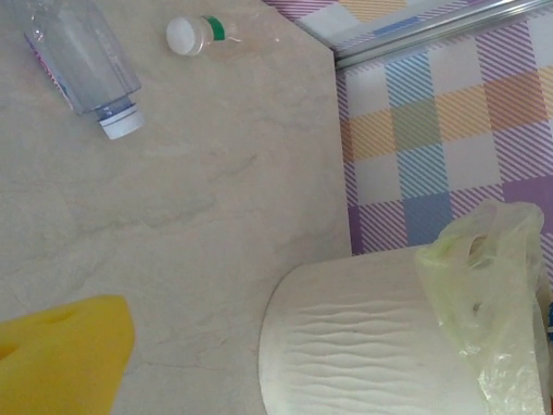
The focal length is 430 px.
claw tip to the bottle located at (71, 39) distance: 33cm.
